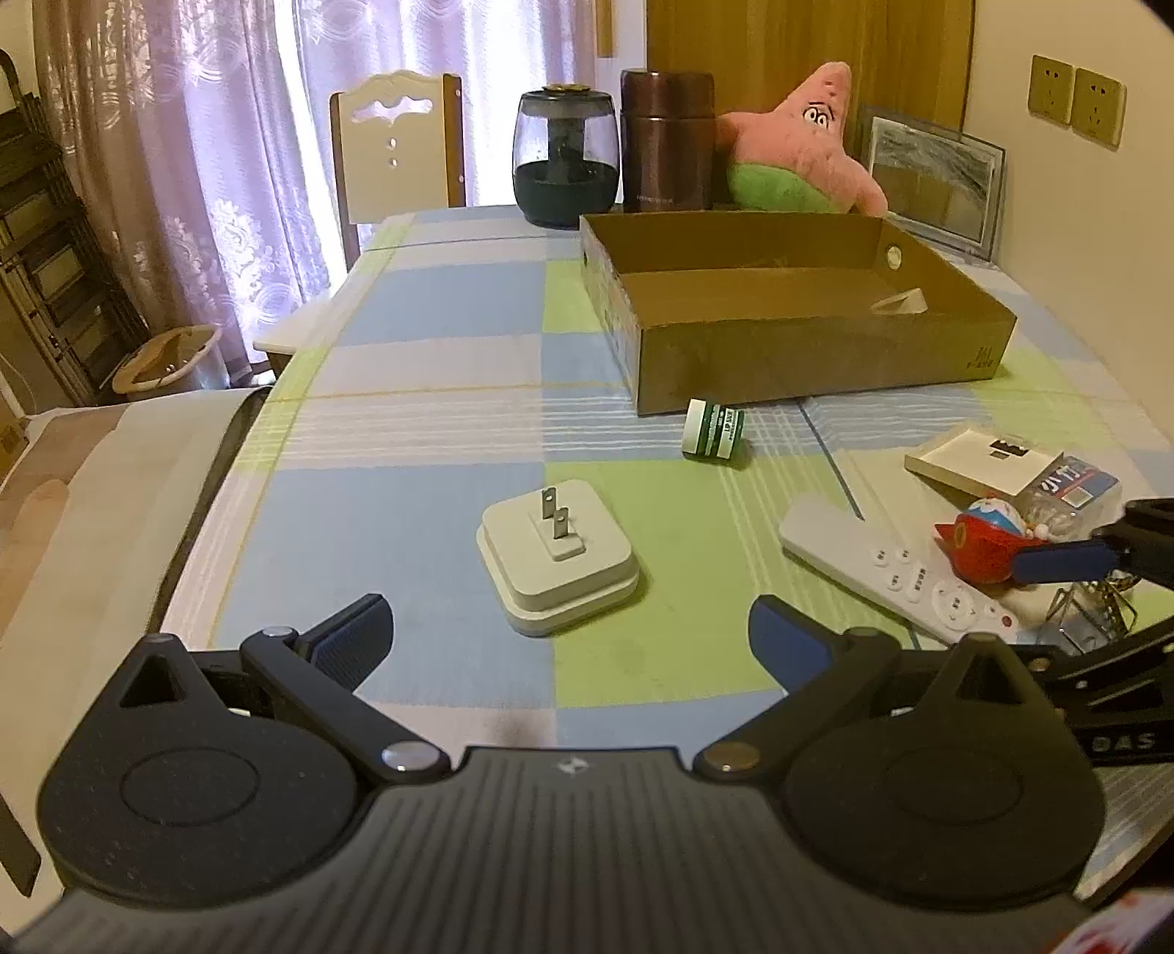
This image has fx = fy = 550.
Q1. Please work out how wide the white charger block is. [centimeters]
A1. Just about 6.1 centimetres.

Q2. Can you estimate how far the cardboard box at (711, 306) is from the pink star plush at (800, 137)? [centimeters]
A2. I'd say 28.2 centimetres.

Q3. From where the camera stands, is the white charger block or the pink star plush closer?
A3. The white charger block, it seems.

